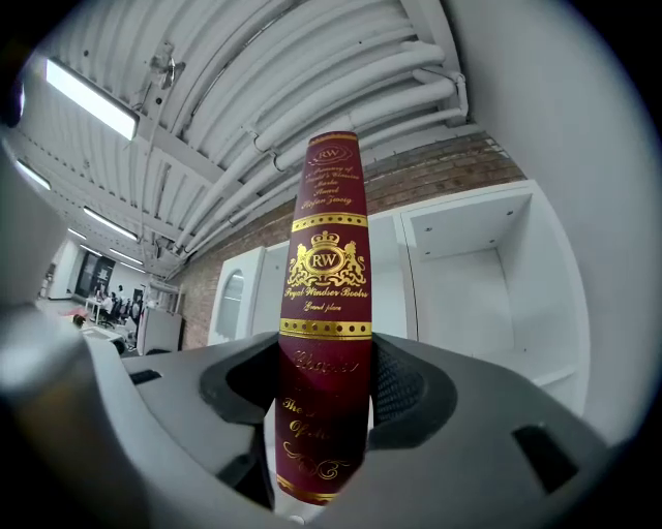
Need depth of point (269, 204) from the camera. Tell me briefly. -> Measured from the camera, point (269, 204) is 1286 mm away.
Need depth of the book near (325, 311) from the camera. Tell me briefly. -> Measured from the camera, the book near (325, 311) is 73 mm away.
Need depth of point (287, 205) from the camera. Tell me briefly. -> Measured from the camera, point (287, 205) is 1158 mm away.
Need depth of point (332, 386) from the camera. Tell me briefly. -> Measured from the camera, point (332, 386) is 64 mm away.
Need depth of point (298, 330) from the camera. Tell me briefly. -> Measured from the camera, point (298, 330) is 74 mm away.
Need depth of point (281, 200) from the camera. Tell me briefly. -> Measured from the camera, point (281, 200) is 1207 mm away.
